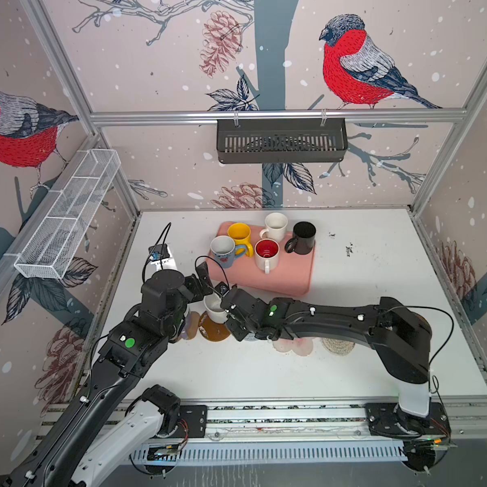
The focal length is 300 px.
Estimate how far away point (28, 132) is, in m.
0.734
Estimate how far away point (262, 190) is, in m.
1.217
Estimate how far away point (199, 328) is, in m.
0.901
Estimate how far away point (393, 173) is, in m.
1.156
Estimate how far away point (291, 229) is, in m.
1.049
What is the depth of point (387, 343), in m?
0.454
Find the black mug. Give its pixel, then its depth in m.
(302, 241), 1.043 m
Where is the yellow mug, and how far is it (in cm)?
(241, 232), 105.9 cm
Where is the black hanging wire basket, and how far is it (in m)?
(239, 141), 0.963 m
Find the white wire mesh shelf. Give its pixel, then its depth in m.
(48, 252), 0.709 m
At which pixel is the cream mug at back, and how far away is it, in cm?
(276, 223), 109.7 cm
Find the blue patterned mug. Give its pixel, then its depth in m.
(223, 260), 0.984 m
